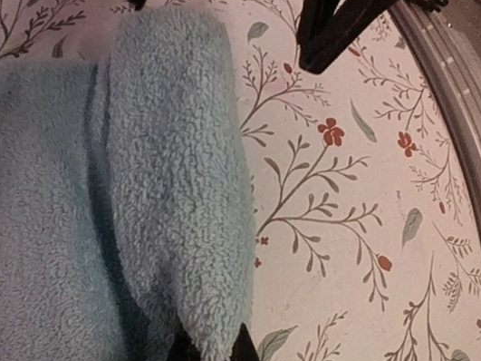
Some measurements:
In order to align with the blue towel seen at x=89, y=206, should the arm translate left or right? left
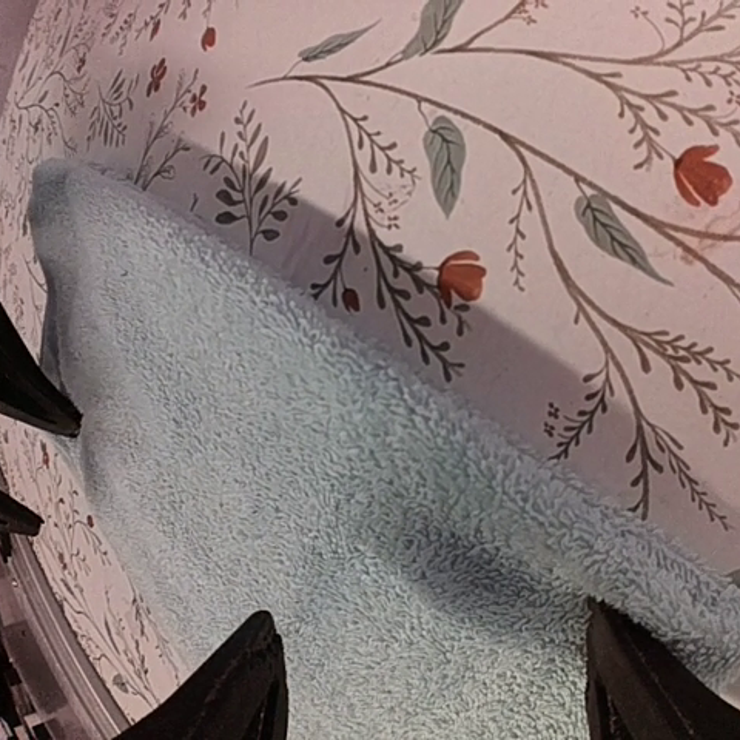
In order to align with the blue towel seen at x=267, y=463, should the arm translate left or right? left
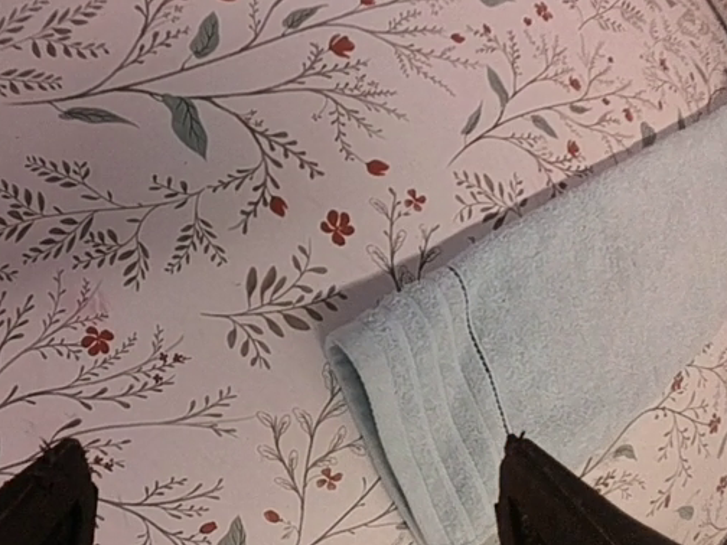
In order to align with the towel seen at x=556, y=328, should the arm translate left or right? right
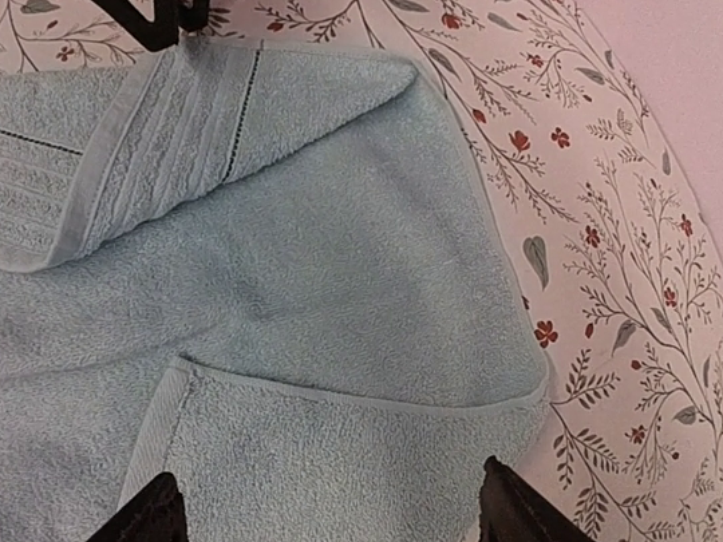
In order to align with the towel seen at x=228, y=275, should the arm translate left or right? left
